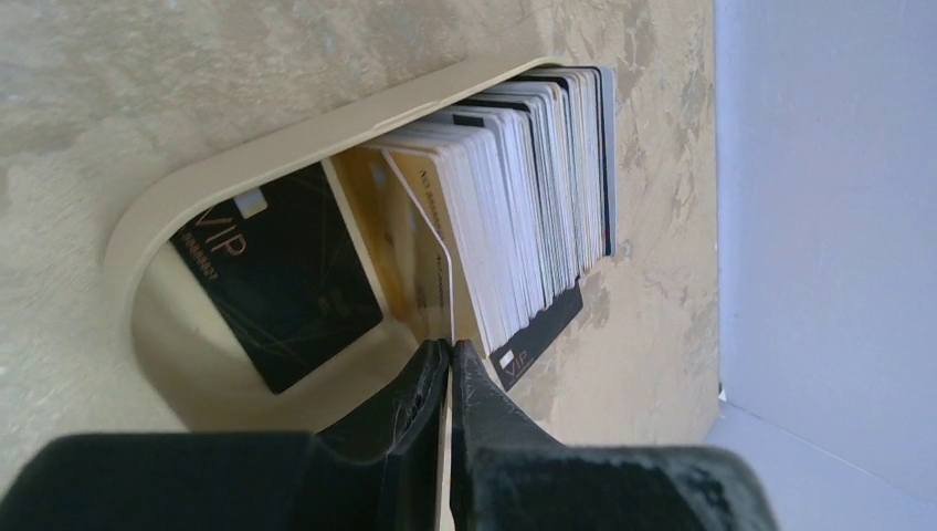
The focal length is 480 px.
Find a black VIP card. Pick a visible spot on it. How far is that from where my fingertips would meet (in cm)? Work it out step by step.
Where the fingertips would meet: pixel (450, 350), depth ≈ 14.8 cm
Black VIP card: pixel (274, 264), depth ≈ 16.6 cm
Ahead = object depth − fingertip depth = 16.6 − 14.8 = 1.8 cm
Right of the fingertips ≈ -6.3 cm
Down from the fingertips ≈ -2.7 cm
Total distance = √(ahead² + right² + down²) = √(1.8² + (-6.3)² + (-2.7)²) = 7.1 cm
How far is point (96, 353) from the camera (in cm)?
14.4
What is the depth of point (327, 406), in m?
0.196
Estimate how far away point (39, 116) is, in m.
0.118
